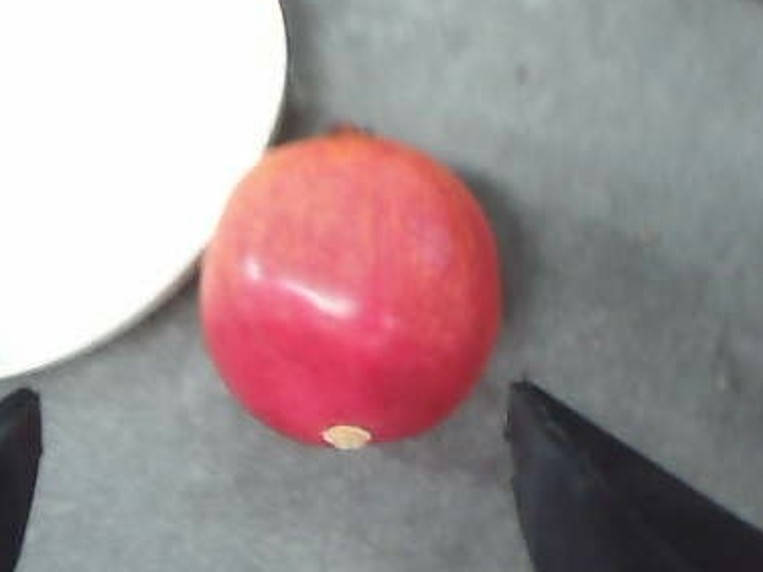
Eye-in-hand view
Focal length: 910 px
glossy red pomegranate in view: Yep.
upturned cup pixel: Not in view.
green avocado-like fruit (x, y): No green avocado-like fruit visible.
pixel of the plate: (21, 128)
